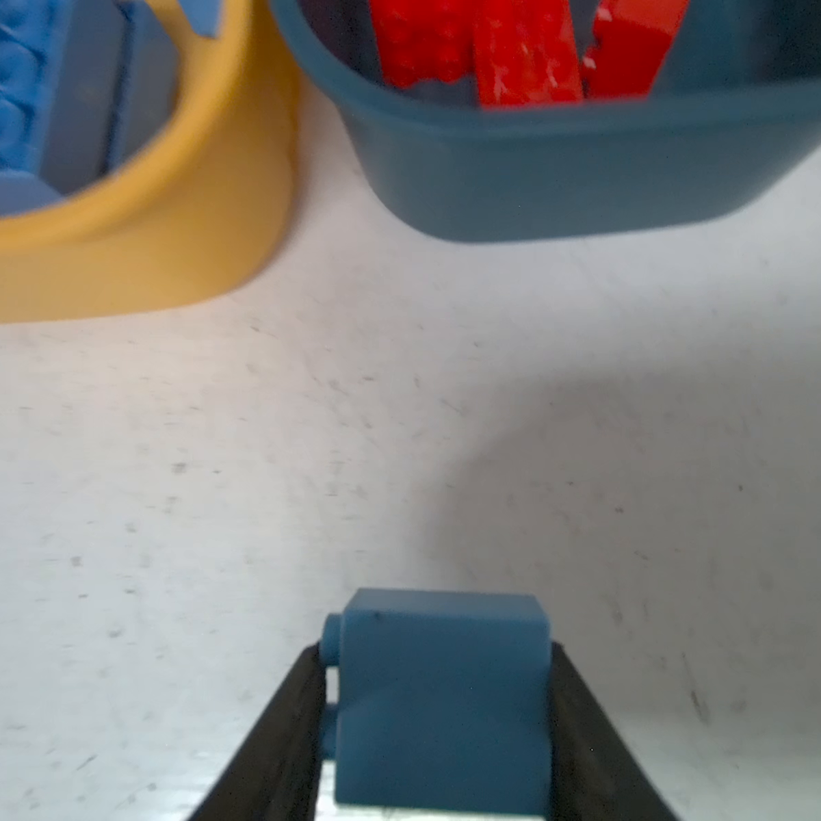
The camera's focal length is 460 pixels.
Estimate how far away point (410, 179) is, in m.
0.119
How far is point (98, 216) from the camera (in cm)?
9.2
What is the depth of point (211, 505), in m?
0.146
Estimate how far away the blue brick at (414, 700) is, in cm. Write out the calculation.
True size ≈ 3.7 cm
Edges: (338, 697), (547, 706)
Size in pixels = √((547 - 338)² + (706 - 697)²) = 209 px
Depth = focal length × true size / size in pixels = 460 × 3.7 / 209 = 8.1 cm
